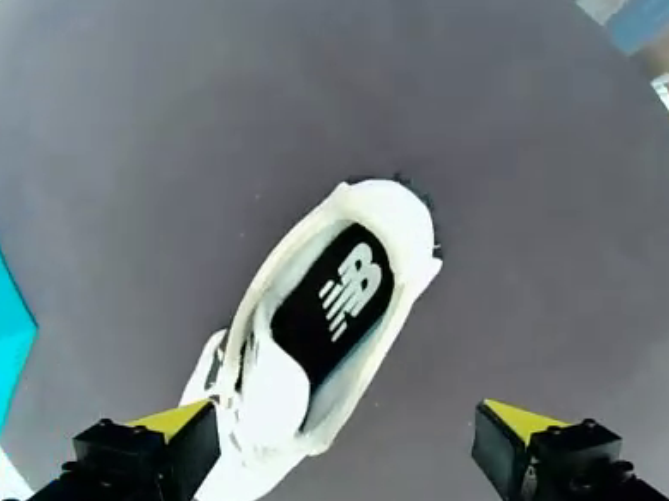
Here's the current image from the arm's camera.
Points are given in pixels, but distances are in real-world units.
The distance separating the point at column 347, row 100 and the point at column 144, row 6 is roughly 263mm.
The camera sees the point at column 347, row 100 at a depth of 263mm.
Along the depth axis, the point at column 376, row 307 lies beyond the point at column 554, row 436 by 149mm.
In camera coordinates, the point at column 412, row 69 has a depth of 256mm.
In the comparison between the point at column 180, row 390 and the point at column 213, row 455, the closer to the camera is the point at column 213, row 455.
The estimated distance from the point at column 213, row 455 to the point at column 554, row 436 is 98mm.
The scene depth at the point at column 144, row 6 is 286mm.
